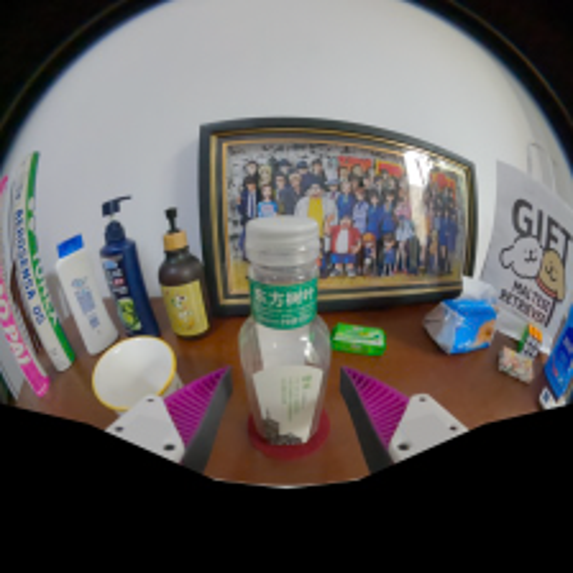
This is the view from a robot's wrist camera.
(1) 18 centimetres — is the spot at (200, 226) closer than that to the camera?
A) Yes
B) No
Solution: B
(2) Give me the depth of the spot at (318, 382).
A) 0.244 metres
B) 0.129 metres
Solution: B
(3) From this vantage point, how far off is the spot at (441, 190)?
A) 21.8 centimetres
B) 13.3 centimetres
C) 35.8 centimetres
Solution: C
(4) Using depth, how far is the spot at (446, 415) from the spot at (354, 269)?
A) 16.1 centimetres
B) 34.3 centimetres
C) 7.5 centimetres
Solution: B
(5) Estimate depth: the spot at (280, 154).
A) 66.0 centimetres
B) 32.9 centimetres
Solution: B
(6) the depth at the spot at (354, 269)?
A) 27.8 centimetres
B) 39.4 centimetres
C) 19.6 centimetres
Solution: B
